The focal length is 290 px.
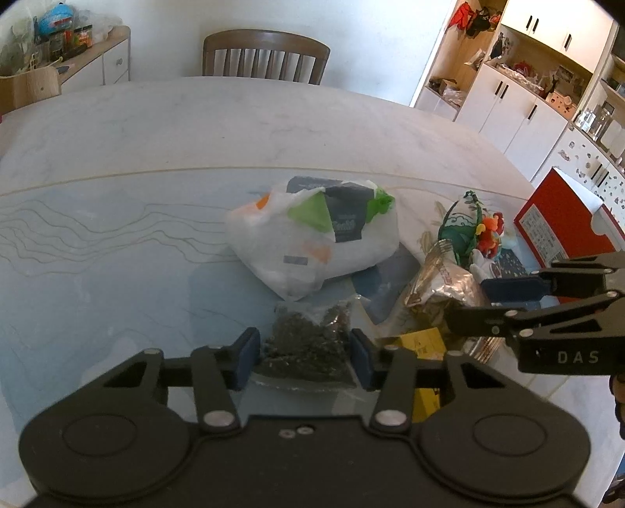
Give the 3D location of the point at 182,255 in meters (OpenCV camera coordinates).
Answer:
(-0.091, 0.001, 0.192)

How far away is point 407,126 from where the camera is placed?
18.50 inches

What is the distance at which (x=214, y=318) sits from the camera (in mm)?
169

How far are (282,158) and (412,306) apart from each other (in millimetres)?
204

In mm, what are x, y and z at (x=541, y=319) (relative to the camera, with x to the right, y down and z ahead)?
(113, 30, 108)

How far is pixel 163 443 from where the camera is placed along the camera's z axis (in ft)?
0.149

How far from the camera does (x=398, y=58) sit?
3.501ft

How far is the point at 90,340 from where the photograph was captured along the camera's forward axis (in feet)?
0.442

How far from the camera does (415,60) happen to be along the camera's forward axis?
1.081 m

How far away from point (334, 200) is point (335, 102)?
0.351 m

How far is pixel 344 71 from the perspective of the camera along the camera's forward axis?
108.4cm

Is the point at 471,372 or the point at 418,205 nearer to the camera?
the point at 471,372

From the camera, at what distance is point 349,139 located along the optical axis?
14.41 inches

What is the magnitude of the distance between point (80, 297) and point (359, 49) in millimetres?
1294

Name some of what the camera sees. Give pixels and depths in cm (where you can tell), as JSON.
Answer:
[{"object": "white bag", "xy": [312, 242], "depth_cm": 17.9}, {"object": "clear plastic bag", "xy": [308, 335]}, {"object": "red box", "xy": [563, 231]}]

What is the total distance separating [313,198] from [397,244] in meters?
0.085

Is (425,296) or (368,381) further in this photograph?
(425,296)

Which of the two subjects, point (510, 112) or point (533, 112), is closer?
point (533, 112)
